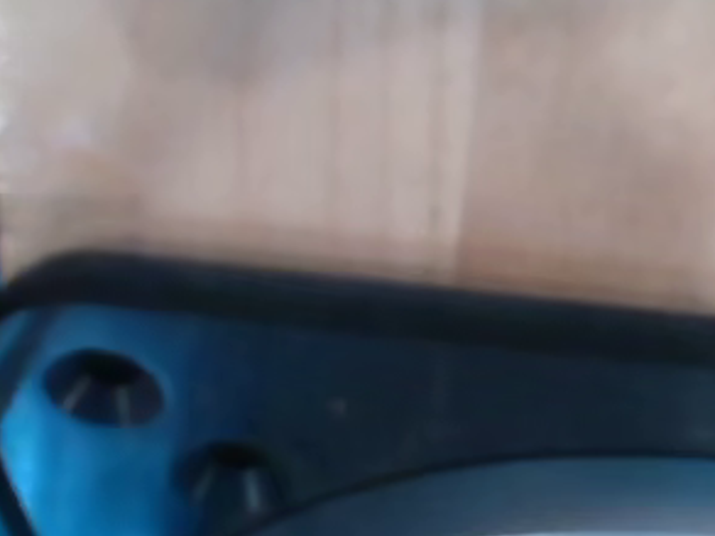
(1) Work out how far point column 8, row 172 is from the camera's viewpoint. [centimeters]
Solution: That's 13 cm.
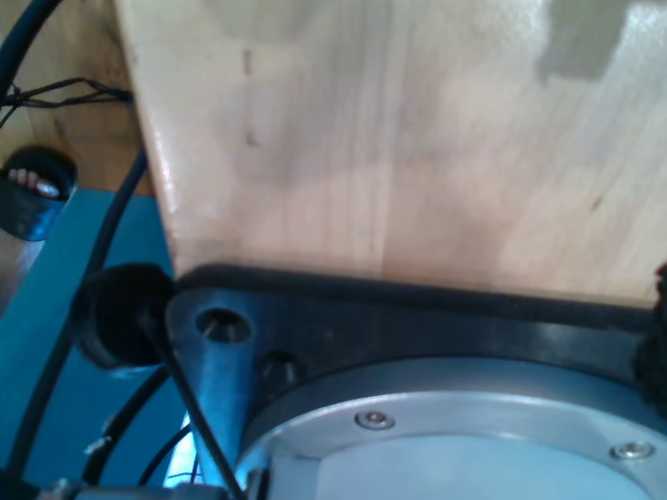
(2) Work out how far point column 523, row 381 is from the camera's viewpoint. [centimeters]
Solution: That's 13 cm.
